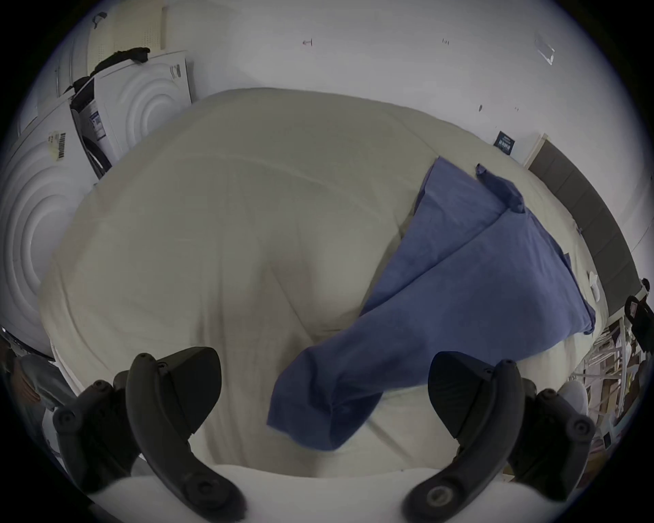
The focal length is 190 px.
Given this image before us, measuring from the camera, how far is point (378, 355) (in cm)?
12.3

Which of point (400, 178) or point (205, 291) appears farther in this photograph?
point (400, 178)

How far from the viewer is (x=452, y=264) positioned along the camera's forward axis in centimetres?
17.8

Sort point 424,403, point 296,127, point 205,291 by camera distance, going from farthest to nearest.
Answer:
point 296,127 → point 205,291 → point 424,403

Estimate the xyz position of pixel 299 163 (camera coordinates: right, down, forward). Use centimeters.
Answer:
(-3.8, -13.7, 24.6)

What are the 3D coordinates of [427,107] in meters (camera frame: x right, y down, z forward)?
(0.531, -0.821, 0.715)

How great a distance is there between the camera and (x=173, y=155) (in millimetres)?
253

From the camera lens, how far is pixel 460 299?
15.8 centimetres

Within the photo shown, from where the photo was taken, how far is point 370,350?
12.4cm

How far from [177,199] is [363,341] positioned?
267 millimetres

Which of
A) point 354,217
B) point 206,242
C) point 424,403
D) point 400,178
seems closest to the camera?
point 424,403

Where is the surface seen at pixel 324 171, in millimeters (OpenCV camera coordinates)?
(-4, -121, 239)

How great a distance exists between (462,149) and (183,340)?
732 millimetres

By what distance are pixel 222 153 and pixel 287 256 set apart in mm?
237

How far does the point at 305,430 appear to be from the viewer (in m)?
0.091

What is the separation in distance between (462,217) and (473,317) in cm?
14.9

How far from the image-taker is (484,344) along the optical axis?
13.4cm

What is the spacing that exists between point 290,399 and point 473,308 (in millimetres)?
182

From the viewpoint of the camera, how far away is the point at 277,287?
0.493 feet

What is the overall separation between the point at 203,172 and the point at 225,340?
0.781 feet

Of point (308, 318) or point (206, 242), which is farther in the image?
point (206, 242)

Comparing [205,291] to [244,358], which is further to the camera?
[205,291]

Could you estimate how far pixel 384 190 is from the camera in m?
0.231
